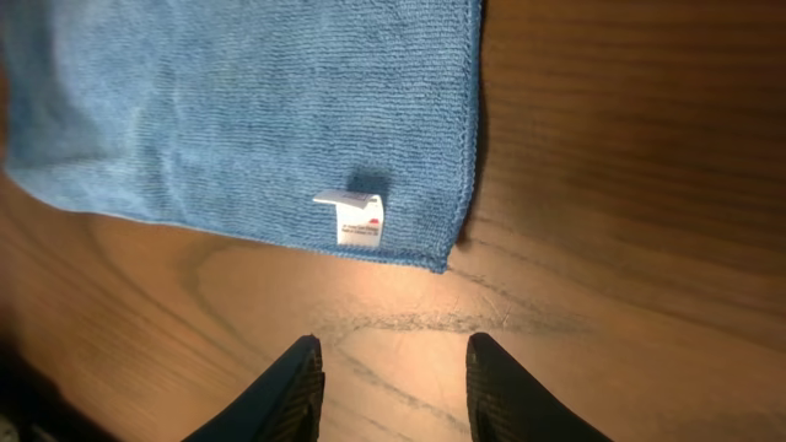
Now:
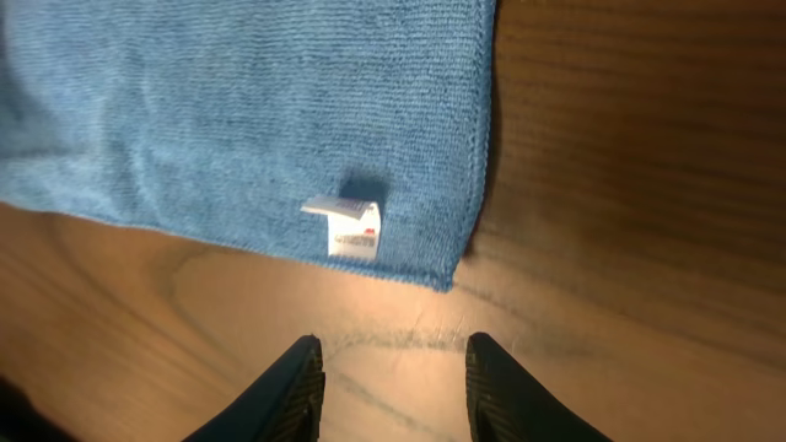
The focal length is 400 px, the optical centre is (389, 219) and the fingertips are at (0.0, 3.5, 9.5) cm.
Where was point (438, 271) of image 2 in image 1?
[434, 254]
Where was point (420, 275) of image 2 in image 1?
[418, 258]
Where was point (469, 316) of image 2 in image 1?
[464, 297]
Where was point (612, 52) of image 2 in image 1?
[584, 58]
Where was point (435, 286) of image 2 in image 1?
[431, 268]
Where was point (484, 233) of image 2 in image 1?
[475, 221]
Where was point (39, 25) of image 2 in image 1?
[86, 45]
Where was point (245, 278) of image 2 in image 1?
[262, 268]
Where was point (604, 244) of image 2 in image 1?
[585, 230]
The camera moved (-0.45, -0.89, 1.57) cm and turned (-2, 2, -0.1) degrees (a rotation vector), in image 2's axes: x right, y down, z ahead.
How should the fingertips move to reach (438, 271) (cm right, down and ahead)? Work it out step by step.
Match in image 1: (434, 254)
Lens distortion: small
With the camera's turn undone = (434, 254) rotated by (2, -2, 0.1) degrees = (420, 240)
Disparity in y = 240 − 271 = -31 px
Pixels from centre = 240 − 219 = 21 px
Depth = (focal length × move down − pixels from centre × move ahead) / disparity = (400 × (-0.89) − 21 × 1.57) / (-31) = (-356 − 32.97) / (-31) = -388.97 / (-31) = 12.5 cm
Right of the camera = (x − centre x) × depth / focal length = (438 − 389) × 12.5 / 400 = 1.5 cm
Down from the camera = (y − centre y) × depth / focal length = (271 − 219) × 12.5 / 400 = 1.6 cm
From the fingertips = (right, down, depth) − fingertips = (1.5, 1.6, 12.5) − (0.0, 3.5, 9.5) = (1.5, -1.9, 3.0) cm
Between the fingers? no
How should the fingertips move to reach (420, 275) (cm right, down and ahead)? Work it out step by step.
Match in image 1: (418, 258)
Lens distortion: small
With the camera's turn undone = (418, 258) rotated by (2, -2, 0.1) degrees = (404, 244)
Disparity in y = 244 − 275 = -31 px
Pixels from centre = 244 − 219 = 25 px
Depth = (focal length × move down − pixels from centre × move ahead) / disparity = (400 × (-0.89) − 25 × 1.57) / (-31) = (-356 − 39.25) / (-31) = -395.25 / (-31) = 12.8 cm
Right of the camera = (x − centre x) × depth / focal length = (420 − 389) × 12.8 / 400 = 1.0 cm
Down from the camera = (y − centre y) × depth / focal length = (275 − 219) × 12.8 / 400 = 1.8 cm
From the fingertips = (right, down, depth) − fingertips = (1.0, 1.8, 12.8) − (0.0, 3.5, 9.5) = (1.0, -1.7, 3.3) cm
Between the fingers? no
